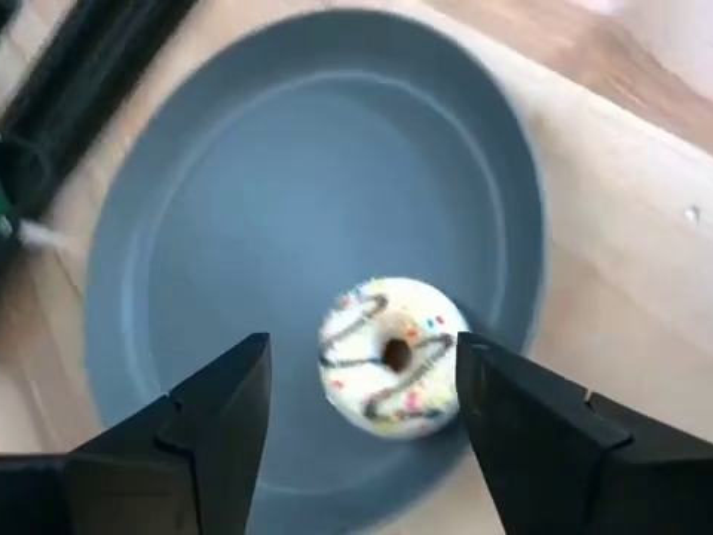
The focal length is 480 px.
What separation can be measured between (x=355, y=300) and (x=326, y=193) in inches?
2.12

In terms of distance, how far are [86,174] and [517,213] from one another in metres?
0.236

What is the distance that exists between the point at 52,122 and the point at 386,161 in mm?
212

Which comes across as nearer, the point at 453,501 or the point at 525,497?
the point at 525,497

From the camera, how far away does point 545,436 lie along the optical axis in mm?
73

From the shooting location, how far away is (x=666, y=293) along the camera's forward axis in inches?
5.32

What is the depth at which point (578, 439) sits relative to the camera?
0.065 m

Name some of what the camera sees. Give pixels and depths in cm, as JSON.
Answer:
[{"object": "round dark grey plate", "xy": [284, 193], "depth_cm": 19.6}]

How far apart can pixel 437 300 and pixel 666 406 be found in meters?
0.064

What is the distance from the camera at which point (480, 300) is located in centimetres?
15.4

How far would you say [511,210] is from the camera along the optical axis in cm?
15.5

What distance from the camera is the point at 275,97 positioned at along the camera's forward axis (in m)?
0.208

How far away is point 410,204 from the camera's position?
0.171 meters

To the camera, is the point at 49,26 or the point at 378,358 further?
the point at 49,26

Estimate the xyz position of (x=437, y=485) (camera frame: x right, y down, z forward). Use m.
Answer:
(0.022, 0.060, 0.135)

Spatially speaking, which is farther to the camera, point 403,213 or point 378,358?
point 403,213

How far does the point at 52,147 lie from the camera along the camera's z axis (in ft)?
0.857

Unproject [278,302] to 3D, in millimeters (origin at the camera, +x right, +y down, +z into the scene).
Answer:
(-30, 13, 185)
